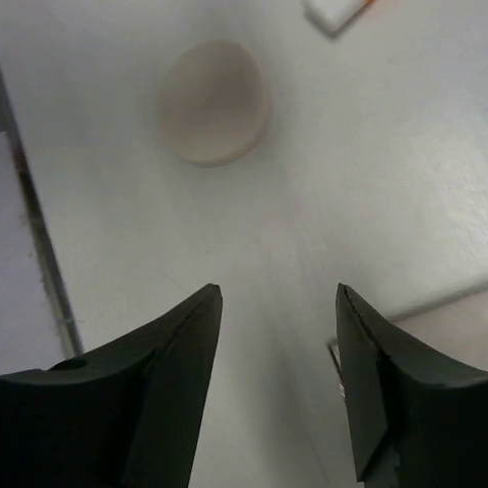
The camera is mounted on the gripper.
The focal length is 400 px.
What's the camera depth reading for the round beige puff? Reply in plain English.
Looking through the camera, the round beige puff is about 277 millimeters away.

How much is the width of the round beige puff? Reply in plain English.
The round beige puff is roughly 83 millimeters across.

